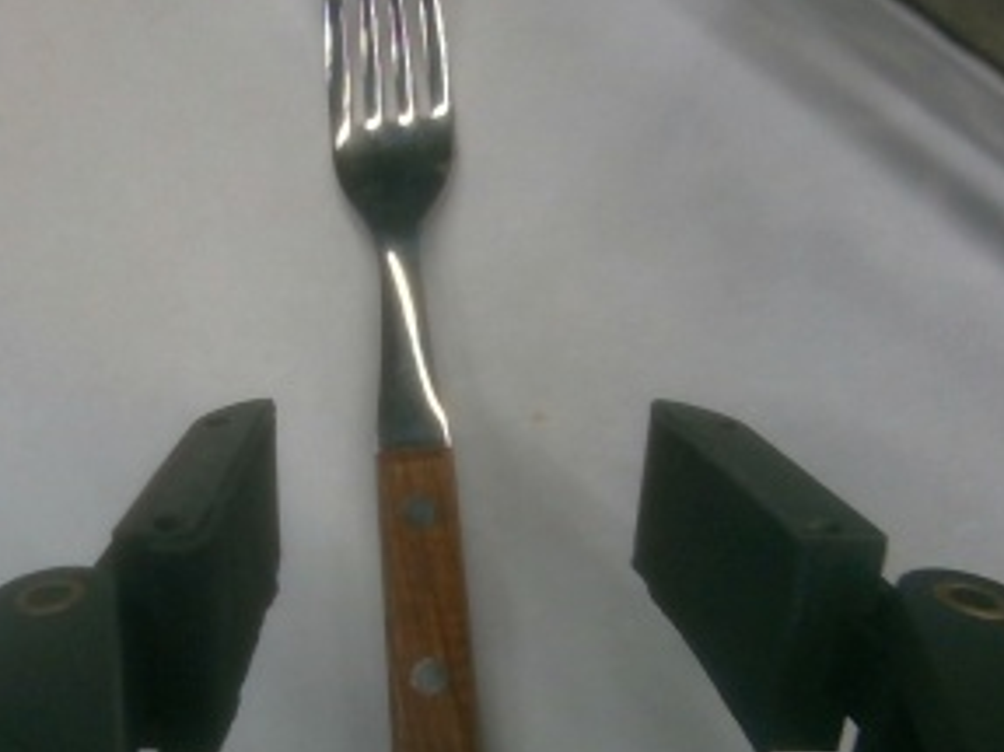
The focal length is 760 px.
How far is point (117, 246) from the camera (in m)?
0.155
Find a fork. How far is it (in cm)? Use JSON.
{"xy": [383, 57], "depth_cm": 15.4}
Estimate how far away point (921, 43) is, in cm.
14.1
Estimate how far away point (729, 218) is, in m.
0.142
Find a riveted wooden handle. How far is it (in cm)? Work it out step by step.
Position in the image: (432, 655)
Endpoints: (386, 637), (466, 633)
Span in pixels = √((466 − 386)² + (637 − 633)²) = 80 px
Physical span ≈ 1.4 cm
Depth = focal length × physical span / span in pixels = 760 × 1.4 / 80 = 13.3 cm
